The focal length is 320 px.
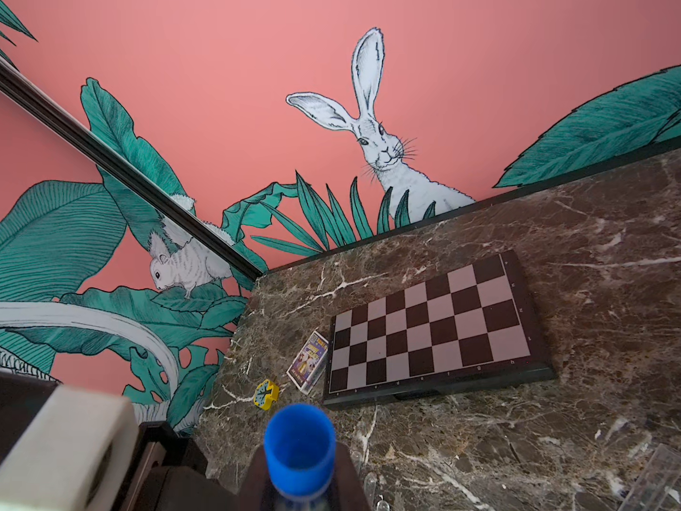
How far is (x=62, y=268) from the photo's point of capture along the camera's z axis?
1.917 feet

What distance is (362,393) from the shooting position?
0.43 meters

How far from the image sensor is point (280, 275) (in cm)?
81.3

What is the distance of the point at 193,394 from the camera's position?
0.74 meters

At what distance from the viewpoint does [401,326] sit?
17.86 inches

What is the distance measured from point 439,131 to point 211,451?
674mm

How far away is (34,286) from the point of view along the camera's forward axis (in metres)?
0.54

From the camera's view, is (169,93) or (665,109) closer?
(665,109)

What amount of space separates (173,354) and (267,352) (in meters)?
0.26

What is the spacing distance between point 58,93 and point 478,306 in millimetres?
861

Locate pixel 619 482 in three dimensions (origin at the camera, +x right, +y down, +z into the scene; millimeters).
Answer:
(218, 168, 278)

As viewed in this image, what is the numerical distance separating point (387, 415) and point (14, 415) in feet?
1.35

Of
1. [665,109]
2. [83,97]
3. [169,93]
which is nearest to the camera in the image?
[665,109]

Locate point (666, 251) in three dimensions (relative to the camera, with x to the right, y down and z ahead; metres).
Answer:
(0.308, -0.002, 0.355)

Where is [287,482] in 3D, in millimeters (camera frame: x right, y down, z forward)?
(-12, 47, 68)

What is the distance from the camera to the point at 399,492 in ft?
1.19

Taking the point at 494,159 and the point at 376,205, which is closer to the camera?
the point at 494,159

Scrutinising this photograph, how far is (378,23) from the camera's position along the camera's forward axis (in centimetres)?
41.8

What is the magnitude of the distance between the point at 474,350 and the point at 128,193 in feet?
2.58

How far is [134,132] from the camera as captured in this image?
0.64 m

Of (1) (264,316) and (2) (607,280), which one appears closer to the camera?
(2) (607,280)

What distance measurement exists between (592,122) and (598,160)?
54mm

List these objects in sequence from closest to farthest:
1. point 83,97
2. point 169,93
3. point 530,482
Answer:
1. point 530,482
2. point 169,93
3. point 83,97
